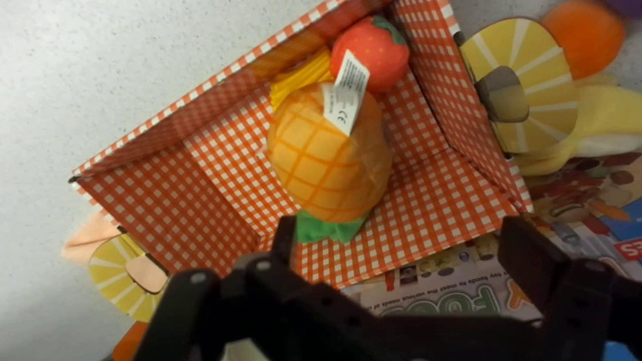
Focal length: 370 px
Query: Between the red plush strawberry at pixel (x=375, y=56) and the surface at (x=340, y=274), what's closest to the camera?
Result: The red plush strawberry at pixel (x=375, y=56).
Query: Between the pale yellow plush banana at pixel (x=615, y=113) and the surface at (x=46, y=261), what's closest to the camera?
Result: The pale yellow plush banana at pixel (x=615, y=113).
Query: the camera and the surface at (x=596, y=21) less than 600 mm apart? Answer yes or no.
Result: Yes.
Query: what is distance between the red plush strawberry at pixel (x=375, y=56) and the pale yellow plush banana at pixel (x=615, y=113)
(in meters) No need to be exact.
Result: Around 0.17 m.
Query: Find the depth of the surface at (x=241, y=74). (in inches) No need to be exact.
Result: About 9 in.
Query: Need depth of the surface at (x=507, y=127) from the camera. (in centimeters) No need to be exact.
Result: 21 cm.
